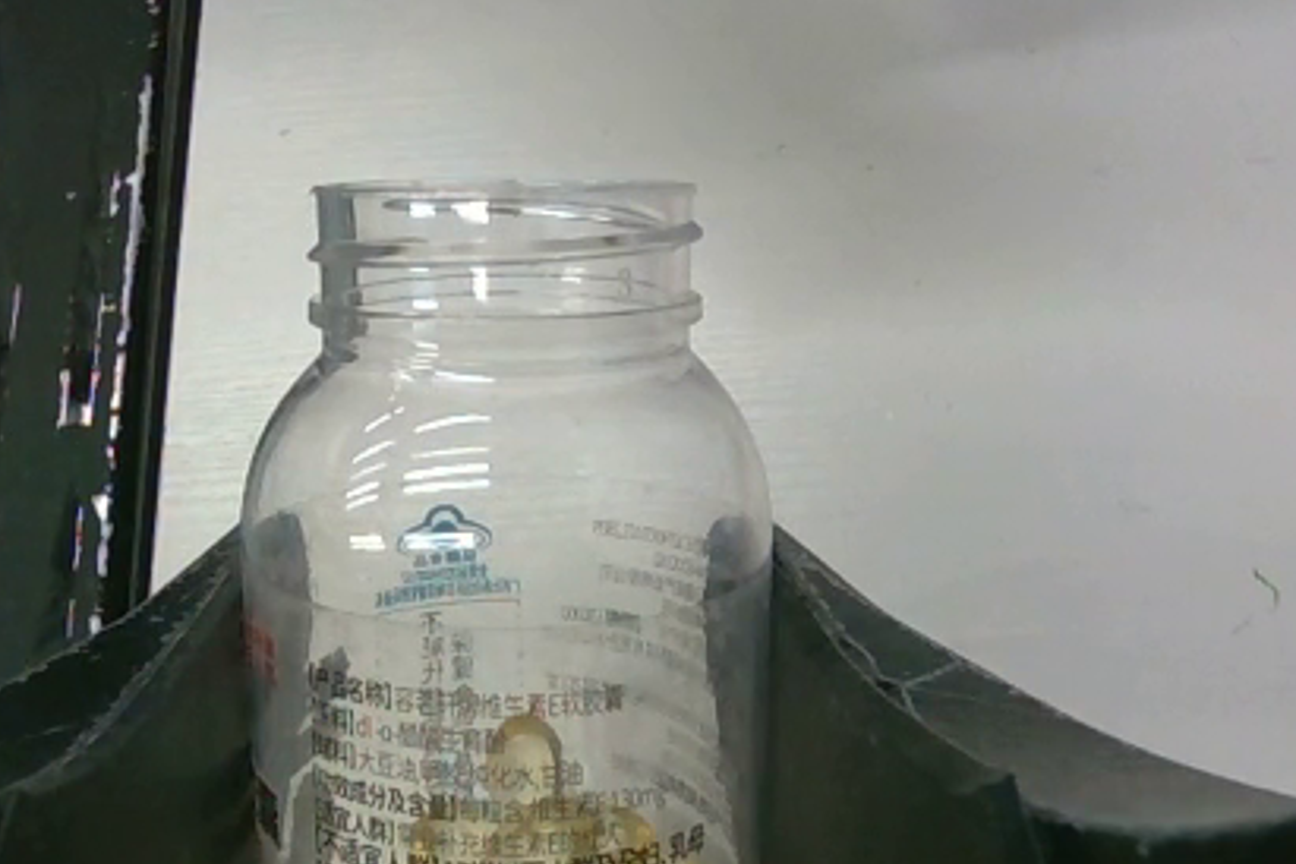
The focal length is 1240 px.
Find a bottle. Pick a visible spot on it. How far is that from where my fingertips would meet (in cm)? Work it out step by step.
Where the fingertips would meet: at (514, 537), depth ~ 14.9 cm
Bottle: at (506, 506), depth ~ 9.9 cm
Ahead = object depth - fingertip depth = 9.9 - 14.9 = -5.0 cm
Right of the fingertips ~ 0.0 cm
Down from the fingertips ~ -0.8 cm
Distance = sqrt(ahead**2 + right**2 + down**2) = sqrt((-5.0)**2 + 0.0**2 + (-0.8)**2) = 5.1 cm
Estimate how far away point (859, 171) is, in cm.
36.5
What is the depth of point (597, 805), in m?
0.100
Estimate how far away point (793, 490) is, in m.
0.340
